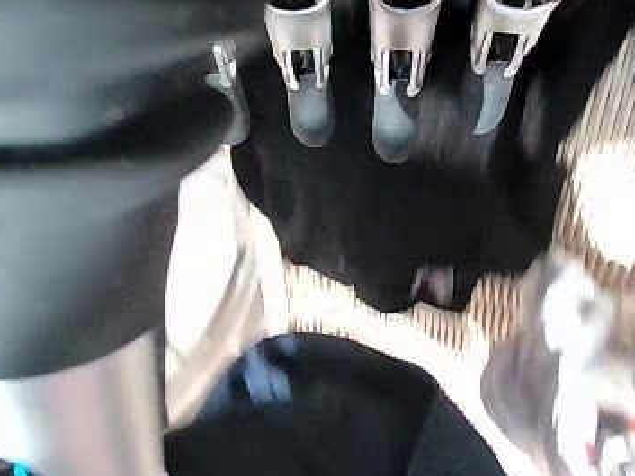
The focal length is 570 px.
nearer the camera, the spot at (376,6) or the spot at (195,60): the spot at (195,60)
distance between the spot at (128,333) and the spot at (376,6): 10.4cm
less depth (the spot at (128,333) vs the spot at (416,13)): the spot at (128,333)
farthest of the spot at (317,24) and the spot at (119,408): the spot at (317,24)
